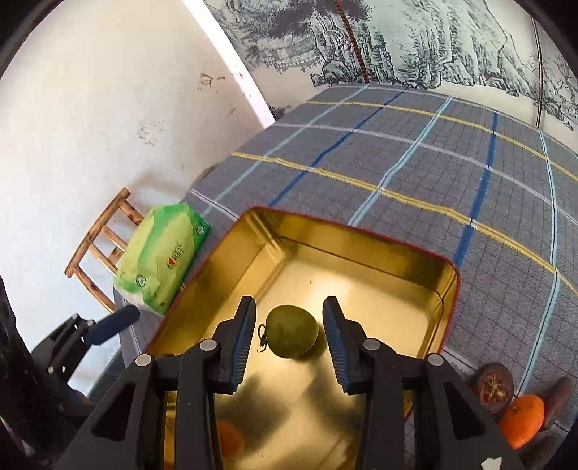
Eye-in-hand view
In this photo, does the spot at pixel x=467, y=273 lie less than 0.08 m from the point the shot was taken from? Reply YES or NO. NO
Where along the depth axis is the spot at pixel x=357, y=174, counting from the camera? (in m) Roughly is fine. Around 0.24 m.
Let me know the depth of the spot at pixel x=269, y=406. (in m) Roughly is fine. About 0.14 m from the camera.
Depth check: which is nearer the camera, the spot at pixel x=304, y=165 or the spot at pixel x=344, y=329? That's the spot at pixel x=344, y=329.
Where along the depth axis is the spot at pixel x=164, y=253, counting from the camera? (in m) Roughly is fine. 0.22 m, roughly.
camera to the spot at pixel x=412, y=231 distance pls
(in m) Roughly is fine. It's about 0.17 m away.
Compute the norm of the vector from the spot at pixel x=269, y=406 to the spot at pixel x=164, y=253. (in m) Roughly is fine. About 0.19 m apart.
